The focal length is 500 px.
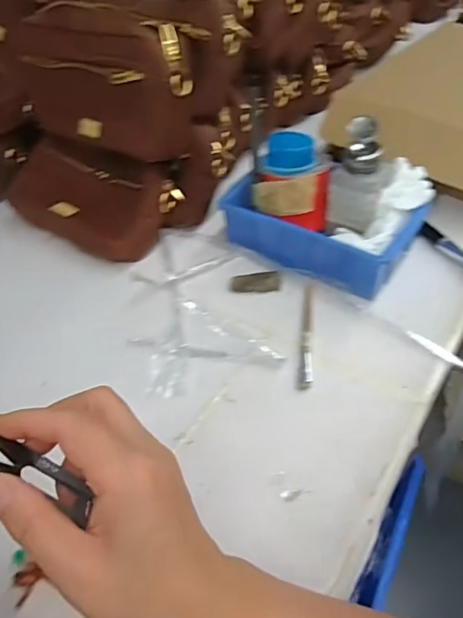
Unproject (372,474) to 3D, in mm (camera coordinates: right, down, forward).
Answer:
(109, 127, 373)

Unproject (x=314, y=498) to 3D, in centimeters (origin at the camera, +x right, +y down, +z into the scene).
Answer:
(6.3, 14.2, 36.8)

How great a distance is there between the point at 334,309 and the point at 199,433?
0.605 ft

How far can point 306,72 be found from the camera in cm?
74.1

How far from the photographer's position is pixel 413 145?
23.70 inches

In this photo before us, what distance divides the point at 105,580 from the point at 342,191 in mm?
424

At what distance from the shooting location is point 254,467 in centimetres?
39.3

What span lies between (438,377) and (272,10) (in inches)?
19.28

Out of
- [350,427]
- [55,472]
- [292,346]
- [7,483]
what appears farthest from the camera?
[292,346]

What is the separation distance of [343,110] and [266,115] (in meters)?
0.107

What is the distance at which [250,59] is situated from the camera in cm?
62.5

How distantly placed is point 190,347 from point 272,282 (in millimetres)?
118

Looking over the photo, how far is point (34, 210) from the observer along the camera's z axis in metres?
0.635

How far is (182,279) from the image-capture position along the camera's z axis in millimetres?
542

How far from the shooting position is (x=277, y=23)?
2.092 ft

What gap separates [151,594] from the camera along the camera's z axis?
0.213 m

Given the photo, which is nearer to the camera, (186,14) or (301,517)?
(301,517)

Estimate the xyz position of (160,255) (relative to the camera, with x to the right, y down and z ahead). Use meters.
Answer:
(-0.080, -0.061, 0.584)

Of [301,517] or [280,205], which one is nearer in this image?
[301,517]

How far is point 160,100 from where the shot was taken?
1.651ft

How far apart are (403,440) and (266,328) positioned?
0.164 m

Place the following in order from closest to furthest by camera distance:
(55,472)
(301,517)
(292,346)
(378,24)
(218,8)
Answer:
(55,472), (301,517), (292,346), (218,8), (378,24)

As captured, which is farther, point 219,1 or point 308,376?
point 219,1
